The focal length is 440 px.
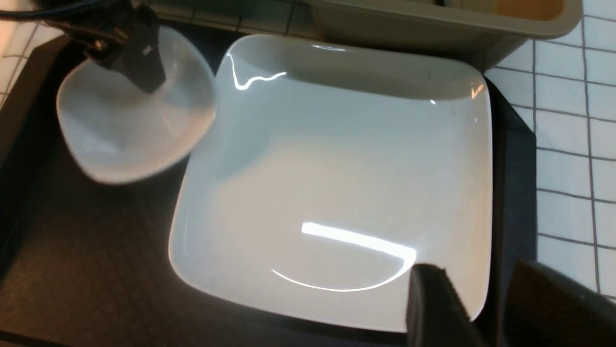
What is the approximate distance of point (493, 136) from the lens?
0.374 meters

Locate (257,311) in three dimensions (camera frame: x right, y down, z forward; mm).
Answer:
(-44, 96, 323)

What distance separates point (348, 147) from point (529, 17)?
0.617ft

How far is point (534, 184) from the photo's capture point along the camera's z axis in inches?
13.77

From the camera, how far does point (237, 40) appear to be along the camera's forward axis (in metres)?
0.385

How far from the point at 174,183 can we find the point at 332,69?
17.1cm

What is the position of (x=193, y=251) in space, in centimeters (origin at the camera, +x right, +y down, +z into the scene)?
(-9.5, 5.4, 33.7)

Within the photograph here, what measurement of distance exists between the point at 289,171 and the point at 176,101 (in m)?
0.109

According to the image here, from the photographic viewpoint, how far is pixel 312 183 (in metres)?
0.364

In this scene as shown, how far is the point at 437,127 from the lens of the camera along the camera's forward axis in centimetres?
38.5

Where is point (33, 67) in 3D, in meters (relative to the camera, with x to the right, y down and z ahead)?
(-0.243, -0.098, 0.375)

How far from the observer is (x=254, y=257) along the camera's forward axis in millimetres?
339

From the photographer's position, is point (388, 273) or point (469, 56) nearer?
point (388, 273)

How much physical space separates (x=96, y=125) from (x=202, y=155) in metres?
0.084

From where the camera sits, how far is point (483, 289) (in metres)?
0.322

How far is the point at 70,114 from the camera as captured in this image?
0.340 metres

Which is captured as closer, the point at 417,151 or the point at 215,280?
the point at 215,280

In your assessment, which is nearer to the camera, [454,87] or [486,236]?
[486,236]

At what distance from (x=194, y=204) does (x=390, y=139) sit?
17.4cm

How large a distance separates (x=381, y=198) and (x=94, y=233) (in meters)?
0.230

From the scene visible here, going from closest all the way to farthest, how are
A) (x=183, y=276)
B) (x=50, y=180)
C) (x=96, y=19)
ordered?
(x=96, y=19)
(x=183, y=276)
(x=50, y=180)

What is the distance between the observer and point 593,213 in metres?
0.361

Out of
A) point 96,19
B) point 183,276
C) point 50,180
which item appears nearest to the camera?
point 96,19
